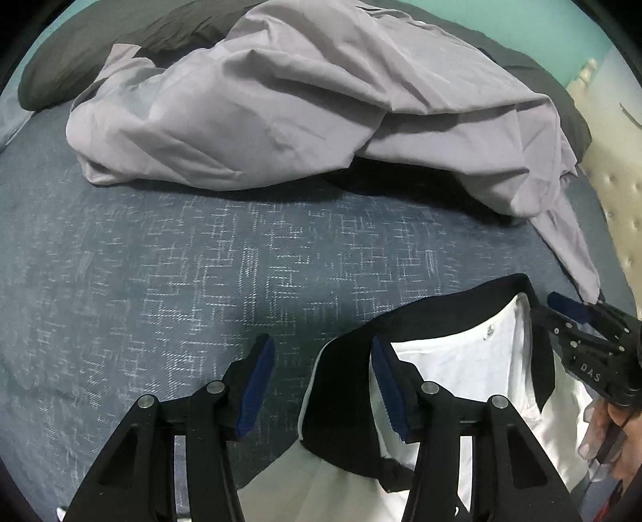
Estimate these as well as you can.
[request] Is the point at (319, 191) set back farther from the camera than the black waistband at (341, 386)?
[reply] Yes.
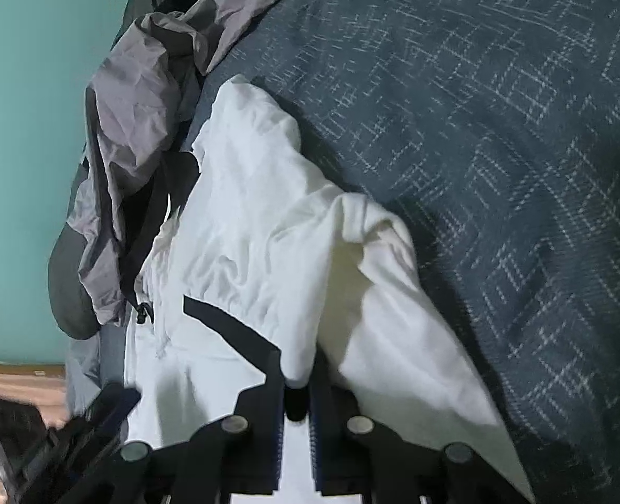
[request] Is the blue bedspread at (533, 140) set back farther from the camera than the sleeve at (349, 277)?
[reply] No.
